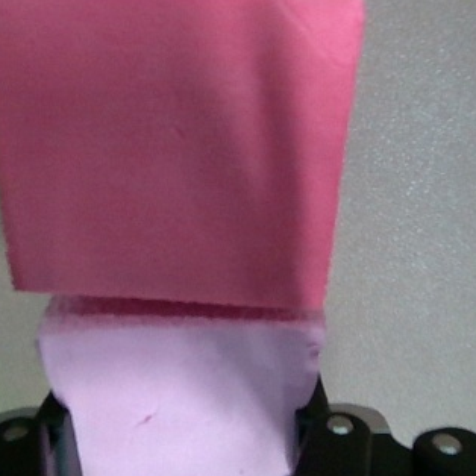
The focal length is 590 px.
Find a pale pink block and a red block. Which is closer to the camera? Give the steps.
Pale pink block: at (176, 396), depth ≈ 12.0 cm
Red block: at (167, 147), depth ≈ 9.8 cm
Depths: 9.8 < 12.0
Closer to the camera: red block
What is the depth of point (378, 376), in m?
0.198
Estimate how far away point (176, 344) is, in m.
0.114
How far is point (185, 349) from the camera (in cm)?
11.5
